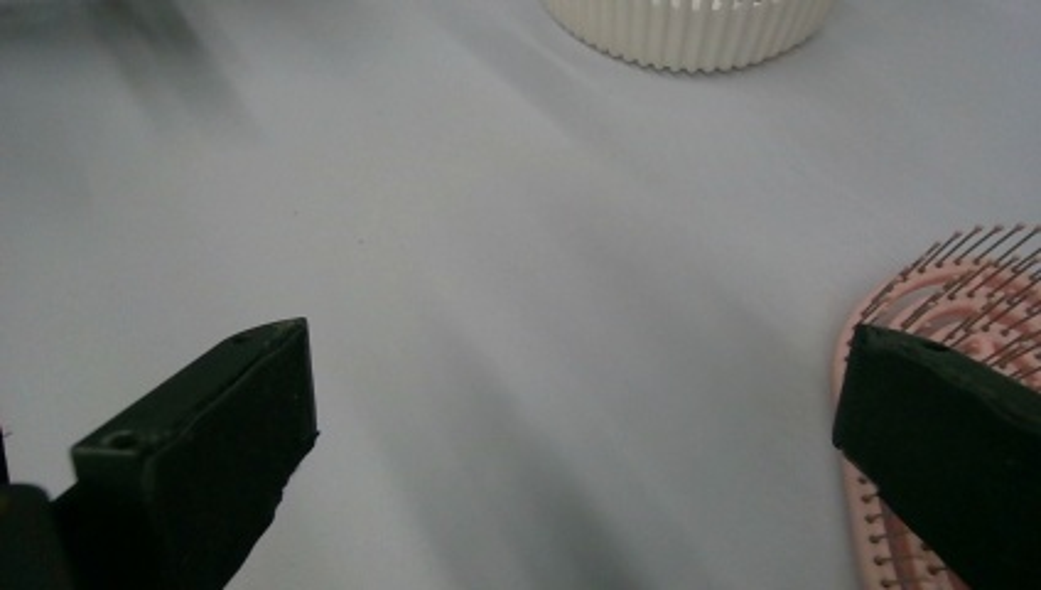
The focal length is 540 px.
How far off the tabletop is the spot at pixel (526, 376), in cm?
0.0
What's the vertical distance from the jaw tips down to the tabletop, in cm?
5.6
